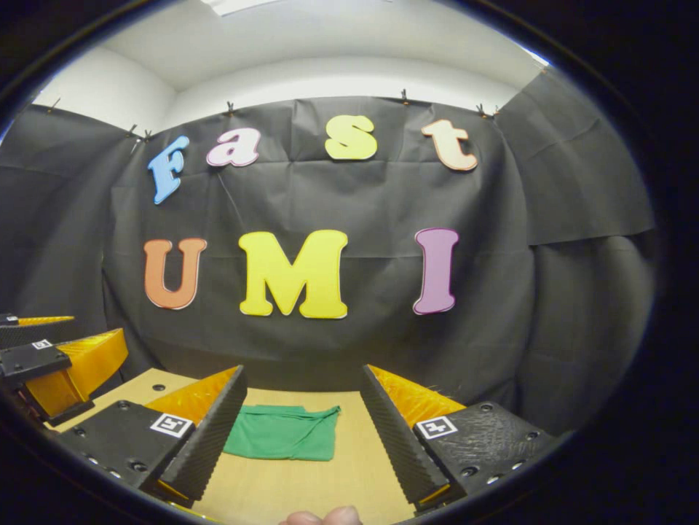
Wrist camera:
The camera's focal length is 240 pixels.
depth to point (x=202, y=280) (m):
0.672
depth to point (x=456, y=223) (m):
0.760
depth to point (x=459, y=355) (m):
0.742
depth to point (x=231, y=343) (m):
0.659
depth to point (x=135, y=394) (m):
0.393
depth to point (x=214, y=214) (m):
0.707
